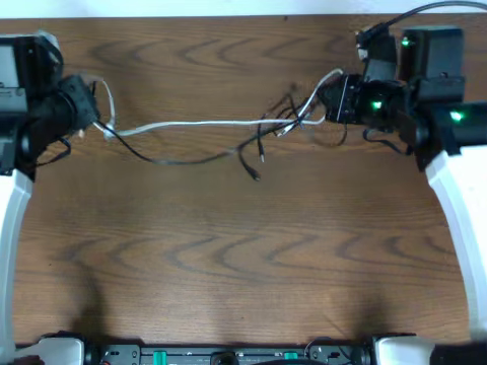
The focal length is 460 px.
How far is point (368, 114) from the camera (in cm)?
60.0
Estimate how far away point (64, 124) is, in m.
0.58
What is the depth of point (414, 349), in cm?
57.0
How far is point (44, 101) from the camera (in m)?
0.55
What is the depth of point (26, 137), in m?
0.45
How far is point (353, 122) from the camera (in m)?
0.63
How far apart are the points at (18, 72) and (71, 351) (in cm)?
39.2
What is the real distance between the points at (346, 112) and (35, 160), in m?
0.40
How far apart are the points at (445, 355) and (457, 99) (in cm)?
27.3
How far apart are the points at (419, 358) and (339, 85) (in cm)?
35.2
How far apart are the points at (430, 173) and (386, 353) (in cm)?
29.6
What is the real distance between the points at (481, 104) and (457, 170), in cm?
8.5
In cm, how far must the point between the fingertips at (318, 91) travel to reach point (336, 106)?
10.2
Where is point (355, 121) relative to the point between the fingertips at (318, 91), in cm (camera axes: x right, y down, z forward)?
2.8, 5.6, -8.2
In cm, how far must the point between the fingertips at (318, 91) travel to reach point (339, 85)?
10.4
